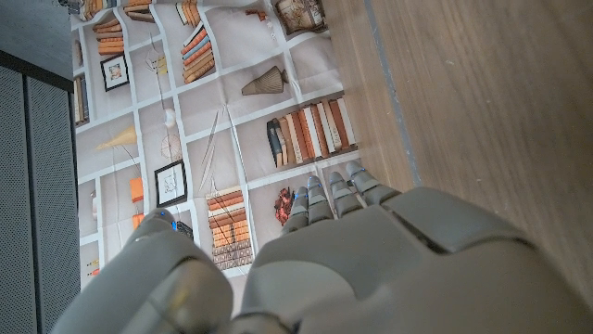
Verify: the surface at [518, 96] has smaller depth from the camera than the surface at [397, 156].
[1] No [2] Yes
[2] Yes
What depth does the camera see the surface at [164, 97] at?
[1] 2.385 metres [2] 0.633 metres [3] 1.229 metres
[2] 0.633 metres
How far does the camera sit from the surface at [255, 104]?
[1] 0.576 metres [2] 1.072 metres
[1] 0.576 metres
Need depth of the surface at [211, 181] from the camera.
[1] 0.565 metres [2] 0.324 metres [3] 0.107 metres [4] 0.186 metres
[1] 0.565 metres
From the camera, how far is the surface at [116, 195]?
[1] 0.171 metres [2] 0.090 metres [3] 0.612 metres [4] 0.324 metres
[3] 0.612 metres
